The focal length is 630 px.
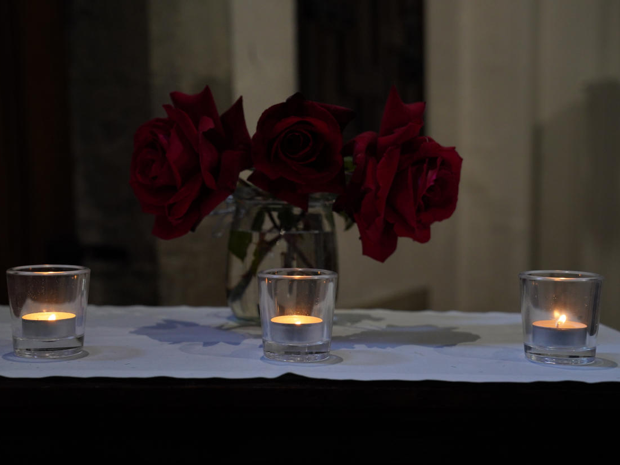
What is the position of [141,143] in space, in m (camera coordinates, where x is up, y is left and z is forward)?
(0.11, 0.21, 0.76)

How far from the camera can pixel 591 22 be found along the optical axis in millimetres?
2722

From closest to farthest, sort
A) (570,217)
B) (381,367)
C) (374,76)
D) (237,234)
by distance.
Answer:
1. (381,367)
2. (237,234)
3. (374,76)
4. (570,217)

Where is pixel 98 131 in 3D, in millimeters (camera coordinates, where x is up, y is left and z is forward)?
(286, 601, 1767)

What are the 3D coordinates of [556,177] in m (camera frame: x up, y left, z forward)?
(0.25, -1.13, 2.90)

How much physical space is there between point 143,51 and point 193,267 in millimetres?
598

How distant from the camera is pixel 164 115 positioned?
169cm

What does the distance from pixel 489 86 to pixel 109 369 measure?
281 centimetres

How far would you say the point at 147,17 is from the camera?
1659 millimetres

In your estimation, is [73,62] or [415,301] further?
[415,301]

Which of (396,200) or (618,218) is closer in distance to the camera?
(396,200)

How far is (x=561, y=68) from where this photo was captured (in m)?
2.87

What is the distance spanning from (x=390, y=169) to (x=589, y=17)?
2.46m

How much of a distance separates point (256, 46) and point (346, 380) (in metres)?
1.42

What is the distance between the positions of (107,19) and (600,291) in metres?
1.50

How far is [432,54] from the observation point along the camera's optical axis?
2.89m

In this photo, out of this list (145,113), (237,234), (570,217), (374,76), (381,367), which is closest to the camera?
(381,367)

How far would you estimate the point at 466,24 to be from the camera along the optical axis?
310cm

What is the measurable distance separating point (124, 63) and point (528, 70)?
6.54 ft

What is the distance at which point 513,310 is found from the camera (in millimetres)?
3016

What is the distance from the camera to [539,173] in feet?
9.75

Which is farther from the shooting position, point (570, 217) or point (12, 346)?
point (570, 217)

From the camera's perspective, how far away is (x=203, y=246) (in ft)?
5.77
